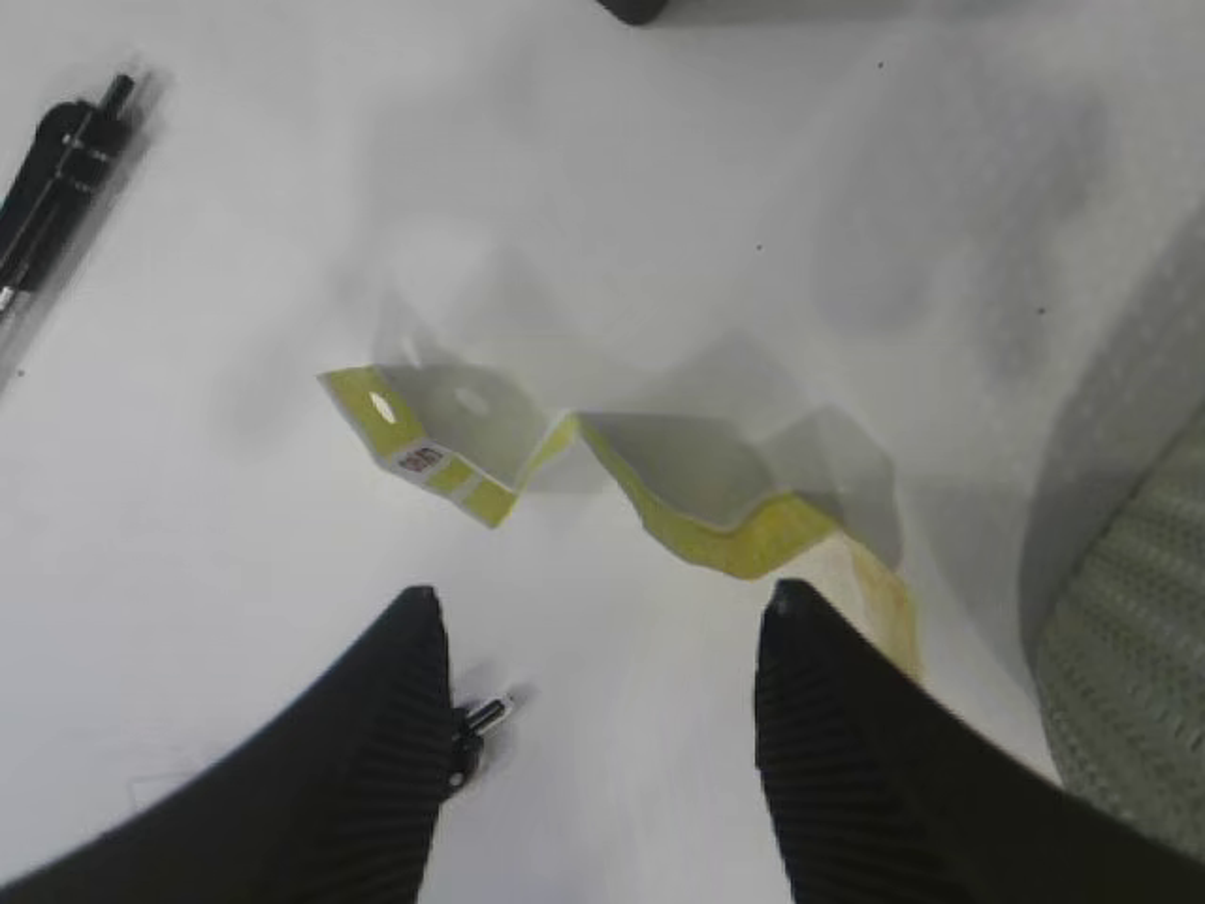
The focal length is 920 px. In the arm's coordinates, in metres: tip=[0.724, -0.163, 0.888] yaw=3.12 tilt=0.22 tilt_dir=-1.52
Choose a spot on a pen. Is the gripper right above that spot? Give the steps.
Pen: pixel (81, 136)
Going straight down, the gripper lands at: (595, 454)
Error right in the picture: about -0.106 m
Error up in the picture: about 0.068 m
Picture right, in the arm's axes = (cos(yaw), sin(yaw)) = (cos(3.12), sin(3.12)) = (-1.000, 0.022)
Picture up, in the arm's axes = (-sin(yaw), cos(yaw)) = (-0.022, -1.000)
Move = error right * picture right + error up * picture up = -0.106 * (-1.000, 0.022) + 0.068 * (-0.022, -1.000) = (0.105, -0.070) m
Goal = tip + move = (0.724, -0.163) + (0.105, -0.070) = (0.829, -0.233) m
Distance to move = sqrt(0.105^2 + (-0.070)^2) = 0.126 m
Lined up (within 0.02 m)? 0.126 >= 0.02, so no
